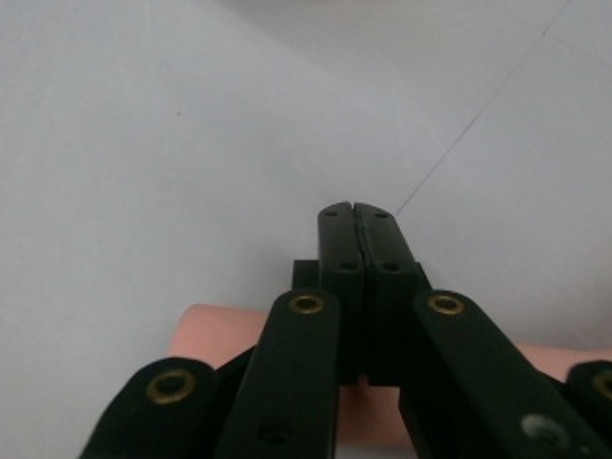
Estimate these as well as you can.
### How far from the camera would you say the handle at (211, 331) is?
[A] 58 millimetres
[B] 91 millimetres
[B]

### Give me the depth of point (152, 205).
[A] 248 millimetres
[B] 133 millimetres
[B]

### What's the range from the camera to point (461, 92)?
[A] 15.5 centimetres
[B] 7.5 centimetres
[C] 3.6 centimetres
[A]

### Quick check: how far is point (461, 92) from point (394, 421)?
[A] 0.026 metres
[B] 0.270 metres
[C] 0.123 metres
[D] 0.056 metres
[C]

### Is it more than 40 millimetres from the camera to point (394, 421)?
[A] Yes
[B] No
[A]

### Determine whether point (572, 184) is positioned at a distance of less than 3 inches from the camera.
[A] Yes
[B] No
[B]

